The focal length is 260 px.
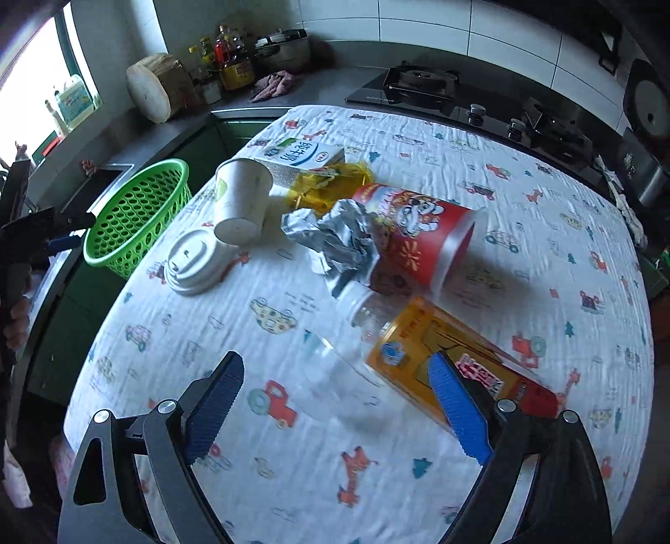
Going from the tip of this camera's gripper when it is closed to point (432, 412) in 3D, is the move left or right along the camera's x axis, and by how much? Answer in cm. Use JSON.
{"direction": "right", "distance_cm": 6.1}

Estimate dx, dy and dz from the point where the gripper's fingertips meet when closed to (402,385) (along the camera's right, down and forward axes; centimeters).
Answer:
(4.2, 2.7, 2.0)

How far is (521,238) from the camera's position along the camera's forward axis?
9.94 inches

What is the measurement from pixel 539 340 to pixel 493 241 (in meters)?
0.124

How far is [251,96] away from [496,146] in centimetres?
71.6

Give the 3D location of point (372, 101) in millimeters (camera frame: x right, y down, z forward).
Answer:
(91, -440, 498)

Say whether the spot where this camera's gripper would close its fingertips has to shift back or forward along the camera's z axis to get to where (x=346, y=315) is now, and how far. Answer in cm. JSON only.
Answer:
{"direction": "forward", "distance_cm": 5.9}

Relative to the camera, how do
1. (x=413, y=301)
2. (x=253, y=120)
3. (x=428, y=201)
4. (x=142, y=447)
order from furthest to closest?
1. (x=253, y=120)
2. (x=428, y=201)
3. (x=413, y=301)
4. (x=142, y=447)

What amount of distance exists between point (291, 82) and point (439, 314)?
826 mm

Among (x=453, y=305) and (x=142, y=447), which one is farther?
(x=453, y=305)

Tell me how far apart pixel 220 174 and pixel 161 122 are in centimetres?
83.7

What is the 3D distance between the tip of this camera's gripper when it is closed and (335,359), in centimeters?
8.4

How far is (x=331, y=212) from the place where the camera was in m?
0.193

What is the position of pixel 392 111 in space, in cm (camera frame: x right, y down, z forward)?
(12.7, -37.8, 46.0)

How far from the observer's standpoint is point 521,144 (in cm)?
39.6

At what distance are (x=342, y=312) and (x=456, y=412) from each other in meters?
0.123

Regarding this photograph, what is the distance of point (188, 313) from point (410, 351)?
0.735 ft

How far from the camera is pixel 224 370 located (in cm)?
8.2

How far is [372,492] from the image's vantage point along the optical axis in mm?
150

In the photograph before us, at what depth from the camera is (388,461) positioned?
162 mm

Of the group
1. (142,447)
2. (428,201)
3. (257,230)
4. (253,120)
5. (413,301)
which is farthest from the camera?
(253,120)

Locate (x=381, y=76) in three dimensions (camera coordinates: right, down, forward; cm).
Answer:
(15.3, -67.3, 62.3)

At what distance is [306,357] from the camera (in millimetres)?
212

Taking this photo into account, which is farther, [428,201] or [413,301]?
[428,201]

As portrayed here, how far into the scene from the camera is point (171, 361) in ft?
0.713

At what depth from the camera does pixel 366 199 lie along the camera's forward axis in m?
0.221

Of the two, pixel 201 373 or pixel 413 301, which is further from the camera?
pixel 201 373
